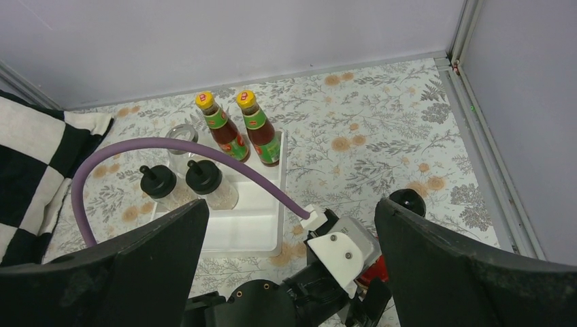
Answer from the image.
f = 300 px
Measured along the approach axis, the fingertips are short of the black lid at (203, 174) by 0.249 meters.
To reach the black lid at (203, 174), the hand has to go left.
